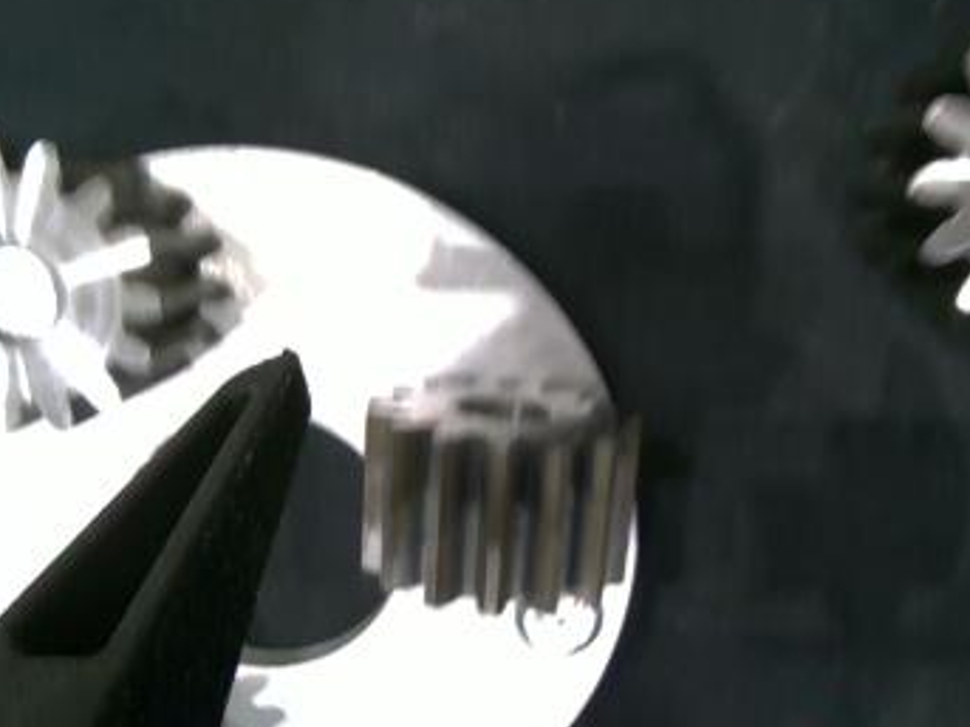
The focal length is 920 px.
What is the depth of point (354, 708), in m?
0.175
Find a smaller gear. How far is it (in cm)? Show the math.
Location: (501, 459)
Edges: (366, 491), (632, 503)
Size in the image = √((632 - 366)² + (503 - 491)²) = 266 px
True size ≈ 3.8 cm
Distance from the camera = focal length × true size / size in the image = 920 × 3.8 / 266 = 13.1 cm
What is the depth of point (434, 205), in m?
0.154
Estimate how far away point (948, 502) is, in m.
0.181
